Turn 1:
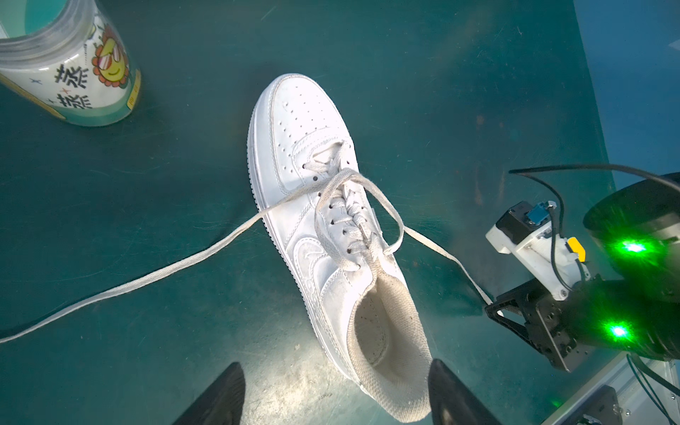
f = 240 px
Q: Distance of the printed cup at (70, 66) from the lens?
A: 14.4 cm
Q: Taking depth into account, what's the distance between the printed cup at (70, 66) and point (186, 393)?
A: 24.4 cm
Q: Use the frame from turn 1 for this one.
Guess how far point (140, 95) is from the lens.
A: 21.6 cm
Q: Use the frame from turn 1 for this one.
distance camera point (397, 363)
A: 19.7 cm
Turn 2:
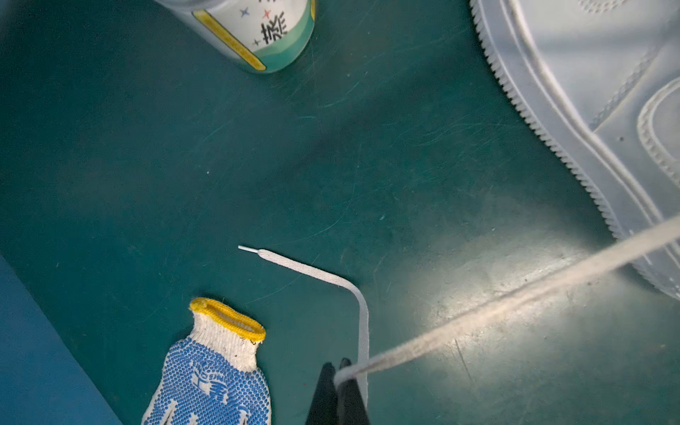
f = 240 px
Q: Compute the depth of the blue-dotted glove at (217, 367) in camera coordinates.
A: 24.9 cm
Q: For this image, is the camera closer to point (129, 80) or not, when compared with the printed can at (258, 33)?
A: Nope
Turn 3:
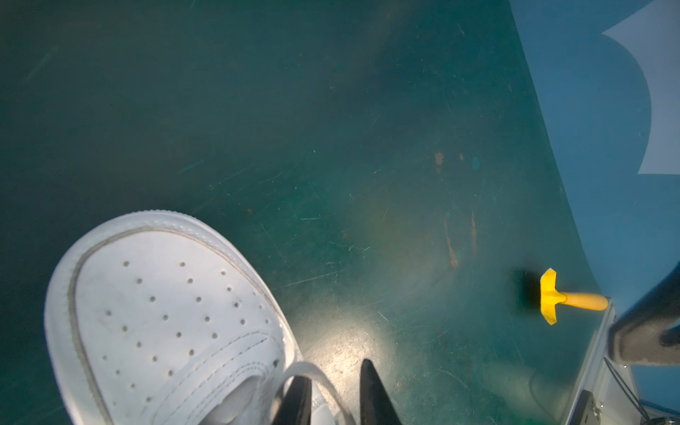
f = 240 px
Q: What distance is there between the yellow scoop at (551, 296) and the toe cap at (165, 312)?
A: 46.2 cm
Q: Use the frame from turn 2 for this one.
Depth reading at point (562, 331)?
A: 17.6 cm
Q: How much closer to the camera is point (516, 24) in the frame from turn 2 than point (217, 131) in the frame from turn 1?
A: 10.9 cm
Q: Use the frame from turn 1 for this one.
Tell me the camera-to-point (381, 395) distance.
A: 17.3 cm
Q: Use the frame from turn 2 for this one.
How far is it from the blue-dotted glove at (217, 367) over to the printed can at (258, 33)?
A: 27.6 cm
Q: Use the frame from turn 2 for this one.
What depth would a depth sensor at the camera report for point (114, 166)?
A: 23.8 cm
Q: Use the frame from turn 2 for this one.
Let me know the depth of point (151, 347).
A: 27.3 cm
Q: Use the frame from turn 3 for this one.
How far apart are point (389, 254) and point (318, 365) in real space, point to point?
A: 10.6 cm
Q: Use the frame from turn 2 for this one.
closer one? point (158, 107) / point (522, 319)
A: Point (522, 319)
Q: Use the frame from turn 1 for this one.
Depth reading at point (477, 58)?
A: 35.0 cm
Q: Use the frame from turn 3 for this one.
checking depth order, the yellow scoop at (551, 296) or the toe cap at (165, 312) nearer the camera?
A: The toe cap
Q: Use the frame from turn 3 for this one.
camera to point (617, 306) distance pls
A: 48.3 cm
